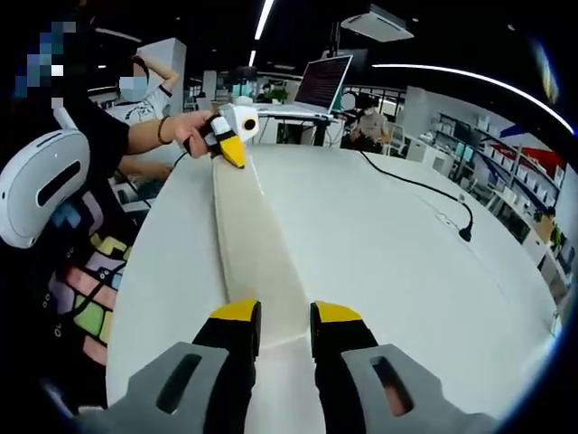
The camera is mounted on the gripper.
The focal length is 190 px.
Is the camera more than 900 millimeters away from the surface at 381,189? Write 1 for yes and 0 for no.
0
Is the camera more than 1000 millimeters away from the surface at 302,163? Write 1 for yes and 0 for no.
0
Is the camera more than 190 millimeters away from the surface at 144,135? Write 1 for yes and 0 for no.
1
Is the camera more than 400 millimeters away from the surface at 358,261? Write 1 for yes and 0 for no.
0
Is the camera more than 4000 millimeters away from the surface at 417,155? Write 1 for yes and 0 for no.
0
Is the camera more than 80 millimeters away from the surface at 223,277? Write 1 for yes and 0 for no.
1
